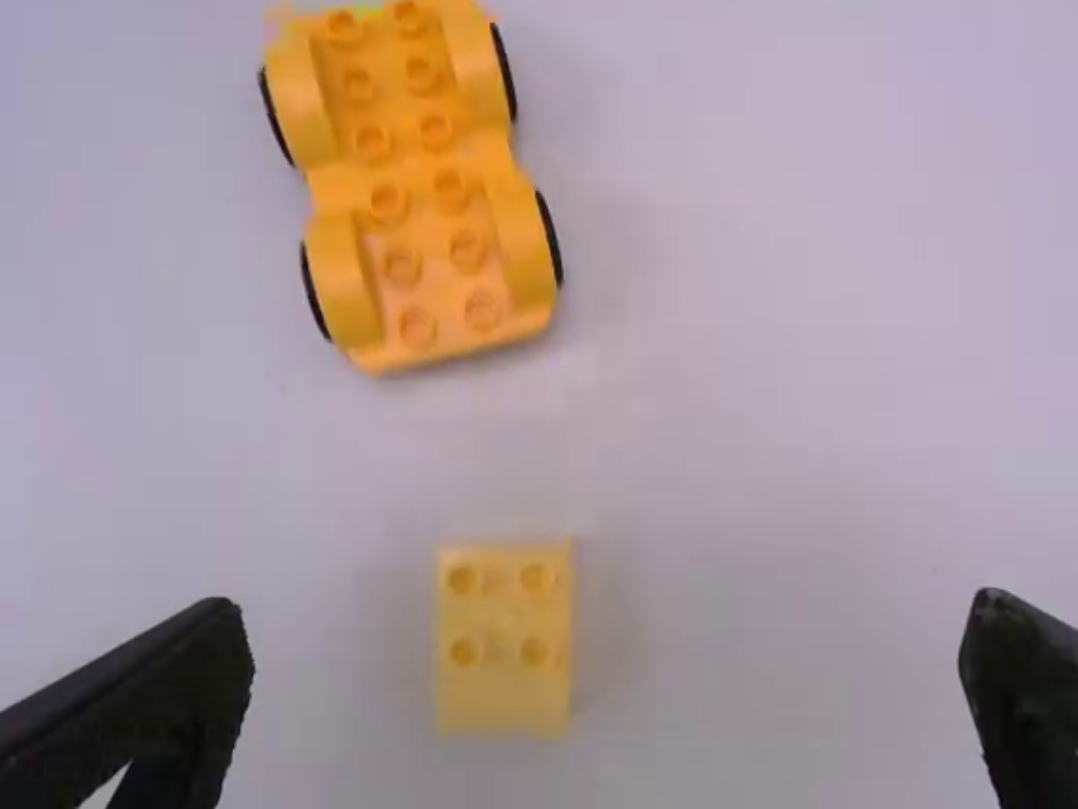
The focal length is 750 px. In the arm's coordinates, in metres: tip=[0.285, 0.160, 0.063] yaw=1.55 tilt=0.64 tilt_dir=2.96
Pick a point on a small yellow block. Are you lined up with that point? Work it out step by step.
Small yellow block: at (504, 641)
Going straight down, the gripper lands at: (565, 576)
Offset right in the image ≈ -0.013 m
Offset up in the image ≈ -0.014 m
Image right, in the arm's axes = (cos(yaw), sin(yaw)) = (cos(1.55), sin(1.55)) = (0.021, 1.000)
Image up, in the arm's axes = (-sin(yaw), cos(yaw)) = (-1.000, 0.021)
Move = offset right × image right + offset up × image up = -0.013 × (0.021, 1.000) + (-0.014) × (-1.000, 0.021) = (0.014, -0.013) m
New position = tip + move = (0.285, 0.160) + (0.014, -0.013) = (0.299, 0.147) m
Distance to move = √(0.014² + (-0.013)²) = 0.019 m
Lined up (within 0.02 m)? 0.019 < 0.02, so yes
